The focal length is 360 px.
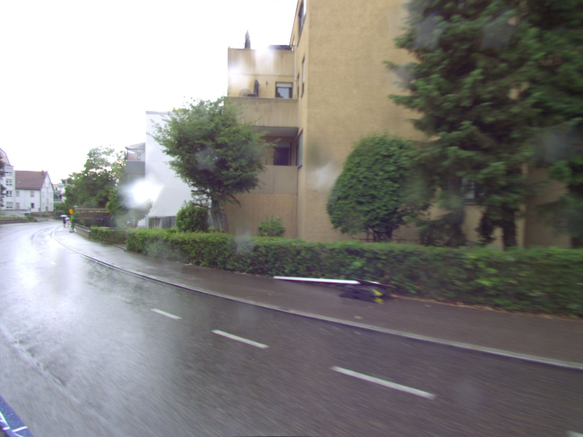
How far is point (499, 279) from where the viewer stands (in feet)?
19.3

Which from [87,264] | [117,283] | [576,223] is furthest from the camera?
[117,283]

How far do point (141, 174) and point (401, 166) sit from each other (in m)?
31.2

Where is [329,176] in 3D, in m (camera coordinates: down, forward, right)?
(-1.46, 13.11, 1.34)

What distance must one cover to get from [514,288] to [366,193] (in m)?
4.52

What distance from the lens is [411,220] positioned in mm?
9565

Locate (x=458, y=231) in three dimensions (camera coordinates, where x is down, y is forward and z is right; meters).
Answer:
(0.27, 7.57, 3.41)

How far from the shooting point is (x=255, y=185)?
41.8 ft

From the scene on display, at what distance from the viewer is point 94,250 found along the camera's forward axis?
19574 mm

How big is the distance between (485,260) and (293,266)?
421 centimetres

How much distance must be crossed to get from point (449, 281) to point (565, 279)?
160 centimetres

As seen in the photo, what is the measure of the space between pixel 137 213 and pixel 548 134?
22.8 metres

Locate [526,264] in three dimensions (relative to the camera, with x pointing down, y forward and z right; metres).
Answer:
(0.68, 5.70, 3.59)

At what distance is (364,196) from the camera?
980 cm

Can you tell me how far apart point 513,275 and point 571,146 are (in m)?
2.40

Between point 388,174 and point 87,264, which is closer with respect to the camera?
point 388,174

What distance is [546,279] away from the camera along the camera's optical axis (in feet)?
18.5

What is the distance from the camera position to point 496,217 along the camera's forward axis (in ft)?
26.2

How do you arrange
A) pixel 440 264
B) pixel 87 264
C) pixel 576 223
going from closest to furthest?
pixel 440 264
pixel 576 223
pixel 87 264

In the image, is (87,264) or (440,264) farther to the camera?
(87,264)

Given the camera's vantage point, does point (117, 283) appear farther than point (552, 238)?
Yes

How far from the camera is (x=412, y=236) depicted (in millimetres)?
13481

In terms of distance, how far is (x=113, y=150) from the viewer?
240 feet
